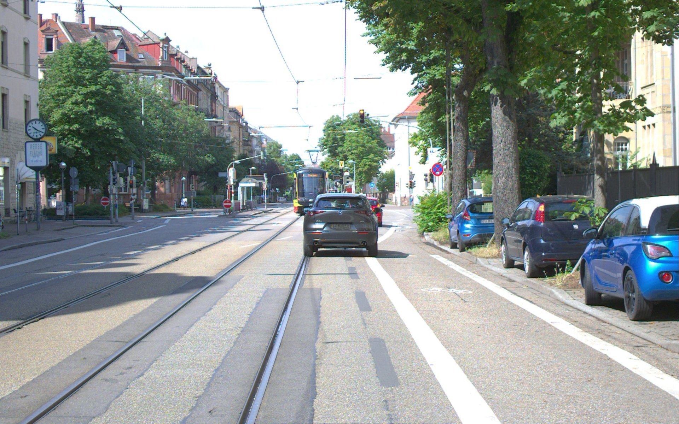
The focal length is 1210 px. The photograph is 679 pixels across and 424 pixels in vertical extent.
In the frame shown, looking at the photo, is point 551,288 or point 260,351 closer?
point 260,351

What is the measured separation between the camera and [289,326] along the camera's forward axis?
556 inches

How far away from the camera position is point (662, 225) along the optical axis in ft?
47.5

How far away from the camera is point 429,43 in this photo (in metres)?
49.6

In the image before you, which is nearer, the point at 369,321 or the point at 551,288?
the point at 369,321

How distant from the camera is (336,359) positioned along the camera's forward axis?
11019 millimetres

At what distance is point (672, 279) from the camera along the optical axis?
550 inches

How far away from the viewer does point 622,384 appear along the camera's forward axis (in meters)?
9.80

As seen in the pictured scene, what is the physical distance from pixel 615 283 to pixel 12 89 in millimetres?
54584

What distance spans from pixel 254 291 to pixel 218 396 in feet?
31.5

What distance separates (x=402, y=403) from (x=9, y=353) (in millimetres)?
4502

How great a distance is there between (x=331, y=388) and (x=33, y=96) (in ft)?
209

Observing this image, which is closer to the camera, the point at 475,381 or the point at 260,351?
the point at 475,381

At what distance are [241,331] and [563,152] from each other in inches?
1818

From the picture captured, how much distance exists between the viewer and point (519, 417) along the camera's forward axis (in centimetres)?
819

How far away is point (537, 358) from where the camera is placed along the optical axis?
448 inches

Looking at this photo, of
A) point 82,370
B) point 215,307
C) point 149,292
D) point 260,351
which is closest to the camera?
point 82,370

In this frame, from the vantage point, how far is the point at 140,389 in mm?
9382

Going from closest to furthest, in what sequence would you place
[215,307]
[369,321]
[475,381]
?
[475,381], [369,321], [215,307]

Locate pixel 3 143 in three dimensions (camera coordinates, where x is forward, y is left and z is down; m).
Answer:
(63.74, 17.55, -3.33)

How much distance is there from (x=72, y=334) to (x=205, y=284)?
7.31 meters

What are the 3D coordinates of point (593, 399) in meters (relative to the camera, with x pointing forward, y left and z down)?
(9.27, -1.96, 1.46)

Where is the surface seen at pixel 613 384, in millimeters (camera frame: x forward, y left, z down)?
(9861, -2251, 1430)
